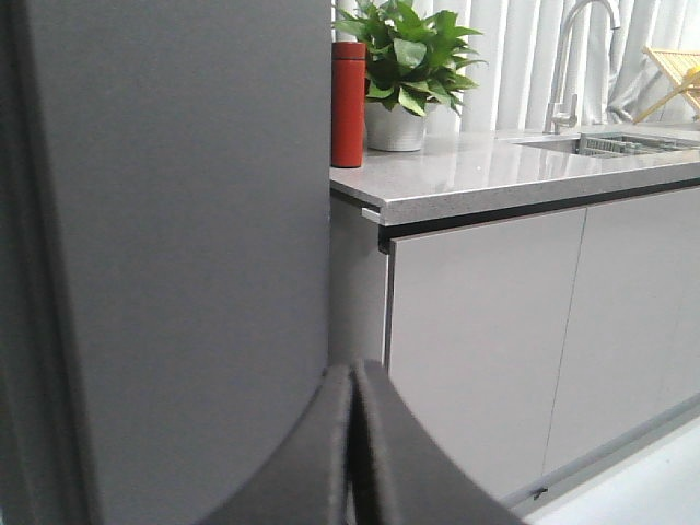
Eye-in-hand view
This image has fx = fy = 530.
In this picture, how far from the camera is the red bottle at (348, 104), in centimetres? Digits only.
106.9
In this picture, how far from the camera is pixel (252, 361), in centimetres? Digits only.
75.3
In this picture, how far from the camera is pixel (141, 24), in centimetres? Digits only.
54.5
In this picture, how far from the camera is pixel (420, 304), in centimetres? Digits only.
98.2
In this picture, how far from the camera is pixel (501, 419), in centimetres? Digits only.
125.1
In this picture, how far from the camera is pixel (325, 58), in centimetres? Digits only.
73.8
